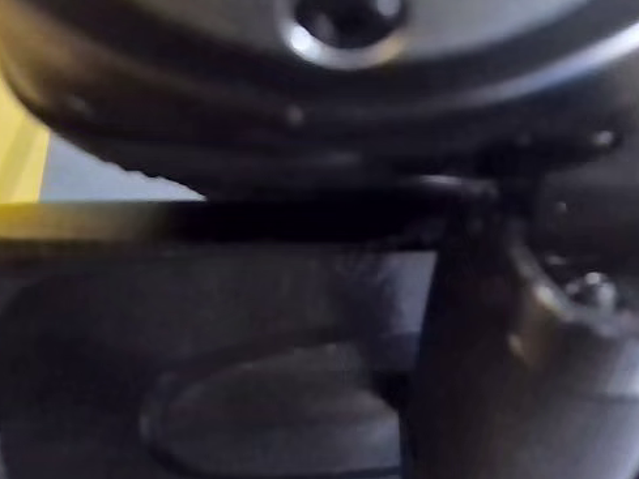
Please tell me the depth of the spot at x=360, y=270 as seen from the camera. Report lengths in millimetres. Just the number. 61
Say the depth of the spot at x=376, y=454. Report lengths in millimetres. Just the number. 81
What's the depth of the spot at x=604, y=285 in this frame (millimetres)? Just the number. 40
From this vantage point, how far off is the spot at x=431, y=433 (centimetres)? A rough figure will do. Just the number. 6
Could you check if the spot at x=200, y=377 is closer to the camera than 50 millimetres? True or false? False
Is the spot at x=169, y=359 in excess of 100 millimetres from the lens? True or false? False
